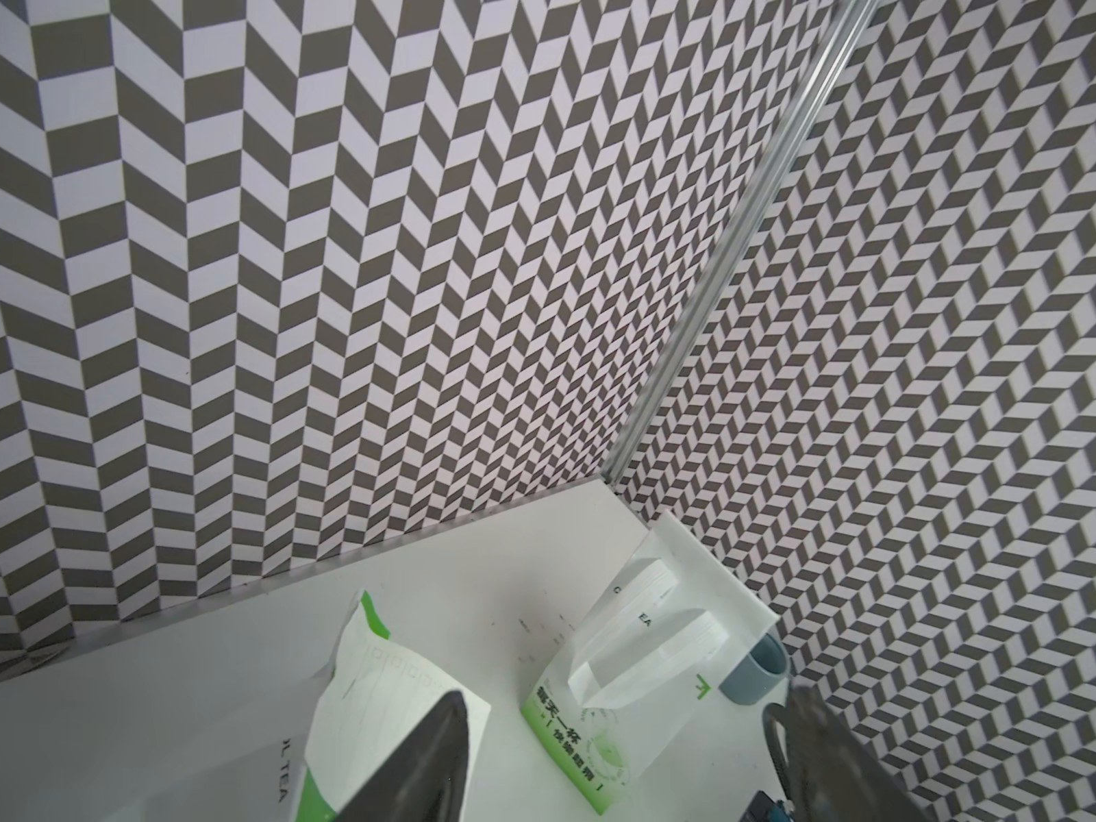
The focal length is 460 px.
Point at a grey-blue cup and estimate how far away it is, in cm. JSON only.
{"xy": [764, 666], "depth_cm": 60.8}
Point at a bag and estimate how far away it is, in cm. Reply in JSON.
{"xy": [677, 620], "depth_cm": 37.2}
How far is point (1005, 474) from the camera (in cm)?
54.6
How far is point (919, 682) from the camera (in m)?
0.64
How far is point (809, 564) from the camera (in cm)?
70.6
